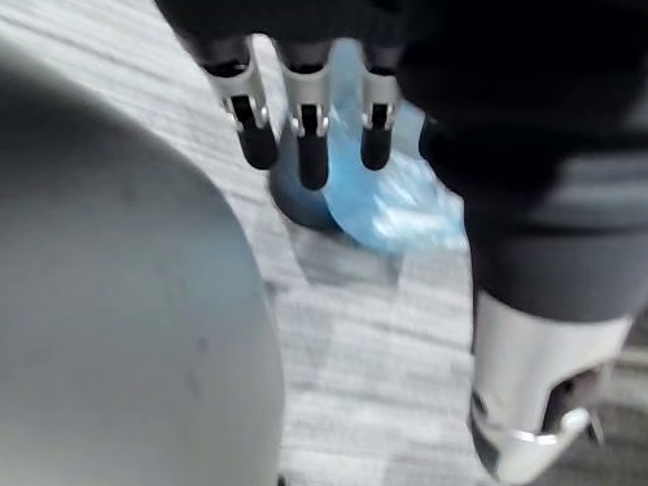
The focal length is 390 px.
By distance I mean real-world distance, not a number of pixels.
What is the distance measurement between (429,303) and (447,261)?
8.9cm

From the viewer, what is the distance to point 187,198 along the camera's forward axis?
0.149 meters

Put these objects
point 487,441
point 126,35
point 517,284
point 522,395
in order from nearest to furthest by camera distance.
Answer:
1. point 517,284
2. point 522,395
3. point 487,441
4. point 126,35

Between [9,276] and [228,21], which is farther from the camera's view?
[9,276]

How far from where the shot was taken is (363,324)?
63.4 centimetres

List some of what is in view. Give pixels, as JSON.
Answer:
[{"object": "blue bag", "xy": [379, 191]}]

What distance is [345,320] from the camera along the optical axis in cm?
62.6

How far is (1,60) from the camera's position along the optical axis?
12.2 cm

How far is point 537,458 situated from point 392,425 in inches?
22.68

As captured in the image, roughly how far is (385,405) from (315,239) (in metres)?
0.293

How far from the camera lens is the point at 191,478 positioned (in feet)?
0.365

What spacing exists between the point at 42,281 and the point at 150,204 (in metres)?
0.042

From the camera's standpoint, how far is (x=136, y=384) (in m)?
0.102

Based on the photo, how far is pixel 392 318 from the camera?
652 mm

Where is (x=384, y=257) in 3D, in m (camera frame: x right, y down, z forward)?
(0.105, 0.024, 0.664)

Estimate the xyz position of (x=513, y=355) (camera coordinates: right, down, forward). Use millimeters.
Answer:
(35, 21, 70)

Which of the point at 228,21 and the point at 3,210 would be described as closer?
the point at 228,21

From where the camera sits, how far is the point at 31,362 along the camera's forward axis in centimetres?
8.6
